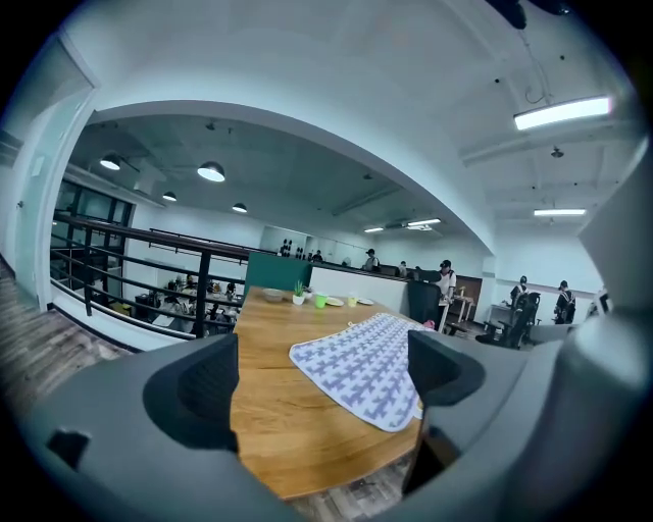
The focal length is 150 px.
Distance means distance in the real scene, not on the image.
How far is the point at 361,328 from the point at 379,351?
175mm

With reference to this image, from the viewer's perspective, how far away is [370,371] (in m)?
0.349

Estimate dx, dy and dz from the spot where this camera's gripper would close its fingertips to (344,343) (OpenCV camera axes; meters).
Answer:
(0.059, 0.234, 0.377)

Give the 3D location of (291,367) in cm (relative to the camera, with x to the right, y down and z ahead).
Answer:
(-8.3, 26.7, 32.8)

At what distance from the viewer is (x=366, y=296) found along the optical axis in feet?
4.214

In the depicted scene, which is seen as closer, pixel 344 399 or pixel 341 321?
pixel 344 399

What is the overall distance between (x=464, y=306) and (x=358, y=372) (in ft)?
16.764

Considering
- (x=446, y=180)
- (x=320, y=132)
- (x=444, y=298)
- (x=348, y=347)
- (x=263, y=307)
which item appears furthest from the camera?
(x=444, y=298)

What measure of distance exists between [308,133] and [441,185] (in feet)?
6.301

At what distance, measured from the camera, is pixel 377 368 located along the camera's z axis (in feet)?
1.190

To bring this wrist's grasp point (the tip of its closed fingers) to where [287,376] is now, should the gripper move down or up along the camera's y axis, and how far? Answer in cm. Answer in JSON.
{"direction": "down", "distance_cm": 21.4}

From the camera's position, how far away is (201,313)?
92.1 cm

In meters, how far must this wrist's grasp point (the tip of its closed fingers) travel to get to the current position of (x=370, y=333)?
0.579

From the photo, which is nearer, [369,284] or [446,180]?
[369,284]

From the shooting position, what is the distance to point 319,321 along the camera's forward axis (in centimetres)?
64.3

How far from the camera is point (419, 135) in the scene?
1584 mm

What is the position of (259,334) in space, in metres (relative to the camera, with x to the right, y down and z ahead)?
(-0.208, 0.241, 0.439)

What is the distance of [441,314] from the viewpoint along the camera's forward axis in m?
2.247

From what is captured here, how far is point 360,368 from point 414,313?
1375 mm

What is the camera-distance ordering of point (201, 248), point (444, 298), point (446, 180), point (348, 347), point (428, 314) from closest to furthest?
1. point (348, 347)
2. point (201, 248)
3. point (428, 314)
4. point (446, 180)
5. point (444, 298)

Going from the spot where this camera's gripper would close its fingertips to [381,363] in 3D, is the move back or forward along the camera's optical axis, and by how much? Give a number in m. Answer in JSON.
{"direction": "forward", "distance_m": 0.279}

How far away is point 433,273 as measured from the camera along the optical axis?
58.21 inches

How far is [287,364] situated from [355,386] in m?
0.174

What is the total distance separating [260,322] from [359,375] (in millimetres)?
380

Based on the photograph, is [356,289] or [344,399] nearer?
[344,399]

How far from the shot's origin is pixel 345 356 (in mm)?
408

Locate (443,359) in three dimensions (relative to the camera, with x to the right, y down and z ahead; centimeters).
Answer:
(6.3, 5.3, 6.1)
